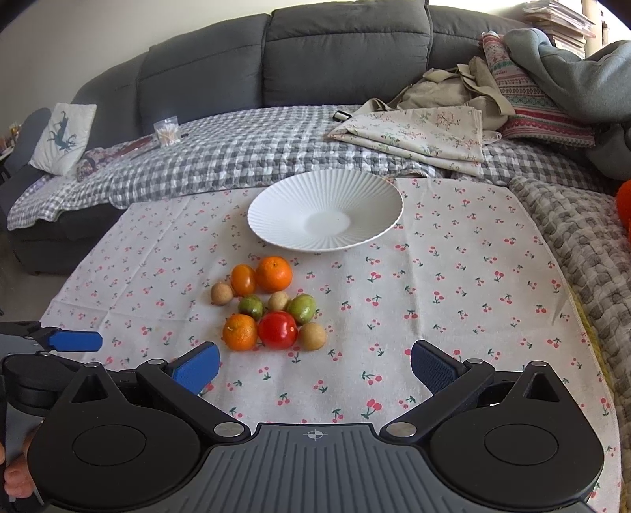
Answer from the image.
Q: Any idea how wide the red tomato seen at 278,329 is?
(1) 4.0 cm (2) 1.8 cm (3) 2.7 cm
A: 1
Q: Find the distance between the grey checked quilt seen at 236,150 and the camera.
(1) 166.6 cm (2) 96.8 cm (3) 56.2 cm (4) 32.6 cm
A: 3
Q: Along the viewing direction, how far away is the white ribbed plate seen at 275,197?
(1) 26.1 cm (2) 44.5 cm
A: 2
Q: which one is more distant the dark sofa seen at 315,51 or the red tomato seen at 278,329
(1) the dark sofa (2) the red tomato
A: 1
